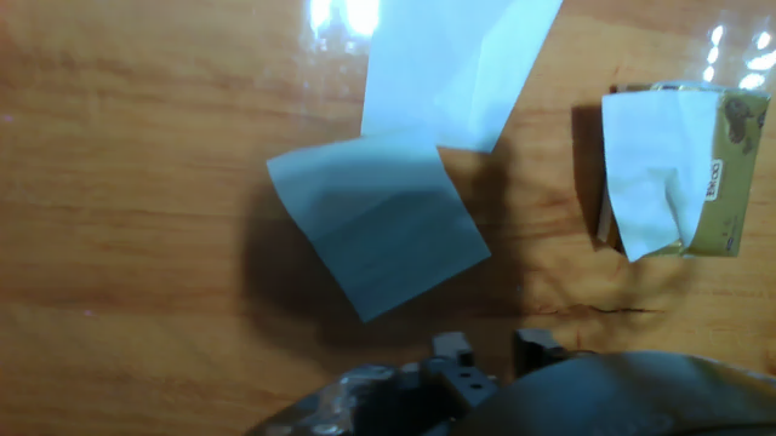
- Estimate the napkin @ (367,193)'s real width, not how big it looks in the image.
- 11.4 cm.
